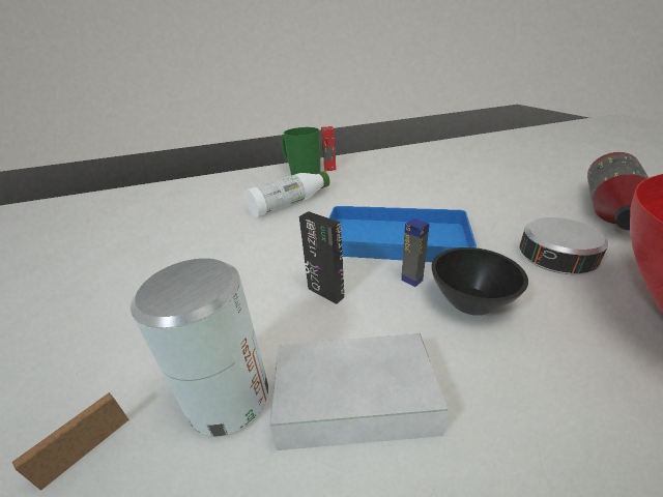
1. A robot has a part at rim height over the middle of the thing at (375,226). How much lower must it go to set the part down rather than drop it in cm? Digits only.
2.2
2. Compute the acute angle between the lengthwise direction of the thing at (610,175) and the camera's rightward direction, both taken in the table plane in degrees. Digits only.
61
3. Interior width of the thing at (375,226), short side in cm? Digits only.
10.1
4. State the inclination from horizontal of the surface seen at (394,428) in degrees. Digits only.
90
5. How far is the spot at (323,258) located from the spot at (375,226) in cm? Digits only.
18.5
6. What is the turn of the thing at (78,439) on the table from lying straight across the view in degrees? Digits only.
53
